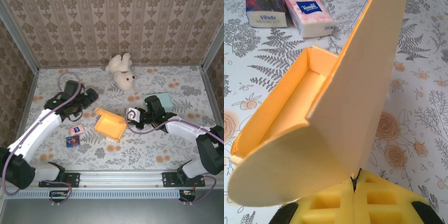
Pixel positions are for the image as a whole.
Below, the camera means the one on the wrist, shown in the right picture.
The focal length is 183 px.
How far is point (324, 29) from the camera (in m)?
0.283
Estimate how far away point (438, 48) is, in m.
0.356
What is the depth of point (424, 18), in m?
0.399
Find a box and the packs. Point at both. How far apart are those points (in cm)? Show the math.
Box: pixel (285, 117), depth ≈ 20.0 cm
Packs: pixel (309, 16), depth ≈ 26.7 cm
Difference across the image ≈ 14.8 cm
Depth difference = 26.7 - 20.0 = 6.7 cm
Total distance = √(difference across the image² + depth difference²) = √(14.8² + 6.7²) = 16.2 cm
